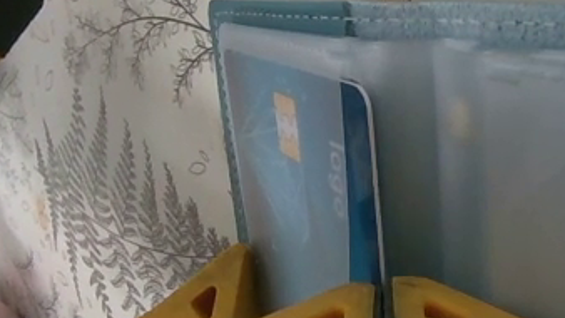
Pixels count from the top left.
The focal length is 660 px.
Operator: Ranking the objects by how close they appear to the image's bottom edge, closest first, does the open wallet @ x=545, y=30 rank above the blue card @ x=320, y=176?
Robot: No
Operator: In a horizontally flipped copy of this photo, which side would the blue card @ x=320, y=176 be on compared with the open wallet @ x=545, y=30, left or right?
Robot: Right
Operator: Shifting the open wallet @ x=545, y=30 which way, left or right in the camera view, would widen the horizontal gap between it and the blue card @ x=320, y=176?
Robot: Right
Operator: Treated as a south-up map, would the blue card @ x=320, y=176 lie to the north of the open wallet @ x=545, y=30?
Robot: Yes
